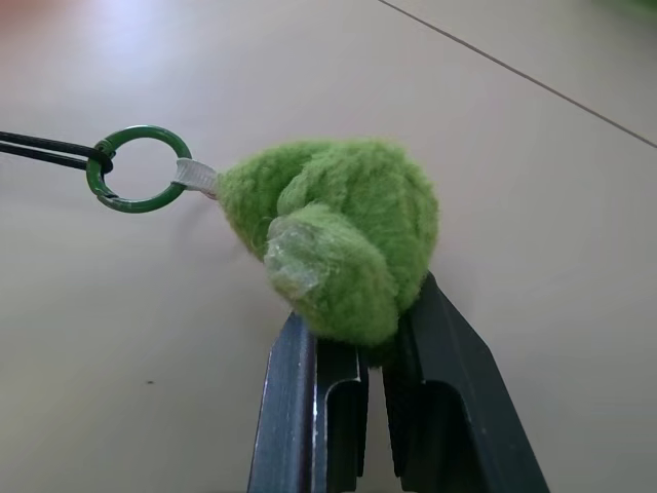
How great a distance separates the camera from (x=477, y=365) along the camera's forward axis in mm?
63

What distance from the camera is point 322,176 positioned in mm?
74

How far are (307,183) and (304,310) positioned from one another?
0.024 meters

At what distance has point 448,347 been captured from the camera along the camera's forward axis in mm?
64

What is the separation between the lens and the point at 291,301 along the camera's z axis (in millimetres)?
64

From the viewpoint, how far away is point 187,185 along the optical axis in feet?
0.349

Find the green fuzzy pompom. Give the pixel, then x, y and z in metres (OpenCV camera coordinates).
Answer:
(335,235), at (0.002, -0.002, 0.063)

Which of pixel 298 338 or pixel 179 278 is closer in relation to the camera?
pixel 298 338

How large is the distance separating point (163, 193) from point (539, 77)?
0.196 metres

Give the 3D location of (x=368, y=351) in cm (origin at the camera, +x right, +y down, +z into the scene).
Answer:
(0.7, 1.8, 6.8)

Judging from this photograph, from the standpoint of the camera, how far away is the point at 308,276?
0.202 feet

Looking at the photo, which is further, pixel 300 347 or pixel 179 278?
pixel 179 278

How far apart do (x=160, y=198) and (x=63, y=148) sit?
27 millimetres

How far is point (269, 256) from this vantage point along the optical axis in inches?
2.60

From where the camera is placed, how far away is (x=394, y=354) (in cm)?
6.9

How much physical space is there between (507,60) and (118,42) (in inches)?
7.40

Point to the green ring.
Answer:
(137, 168)

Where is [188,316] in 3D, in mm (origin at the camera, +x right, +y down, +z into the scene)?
(-34, 18, 102)

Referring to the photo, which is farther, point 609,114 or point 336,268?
point 609,114
